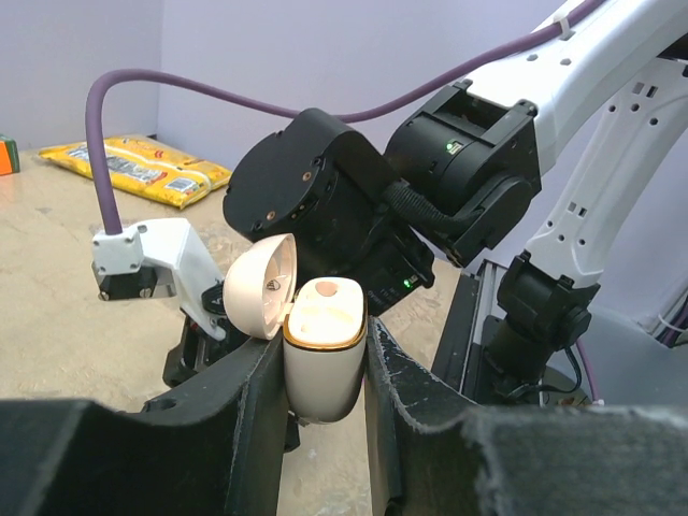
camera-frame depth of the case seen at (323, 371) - 4 in
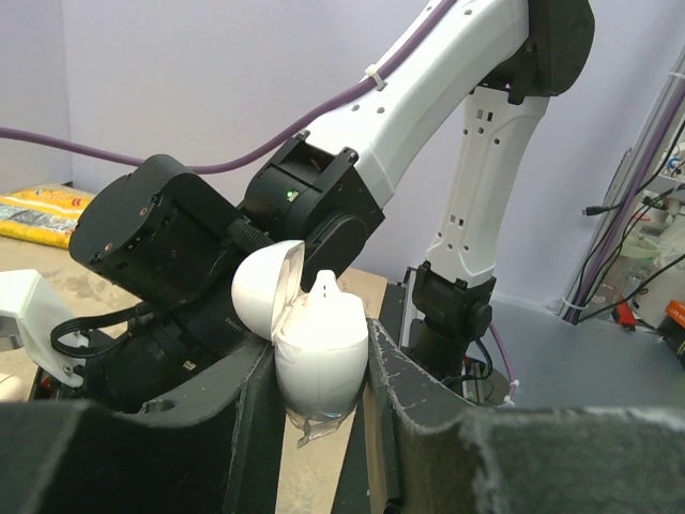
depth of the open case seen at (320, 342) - 4 in
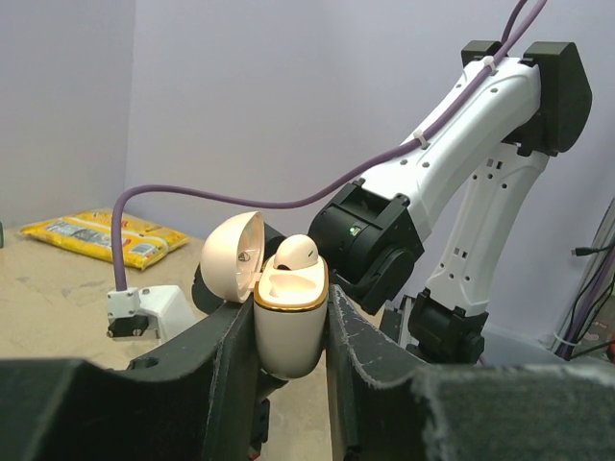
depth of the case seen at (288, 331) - 4 in
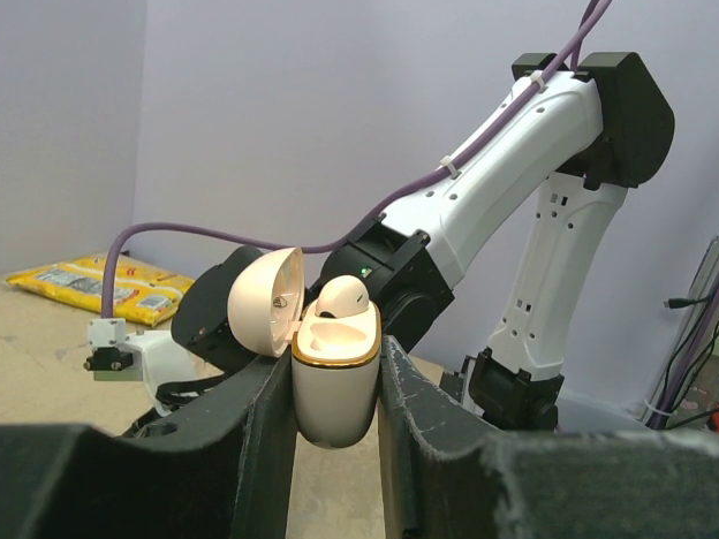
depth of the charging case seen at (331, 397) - 4 in
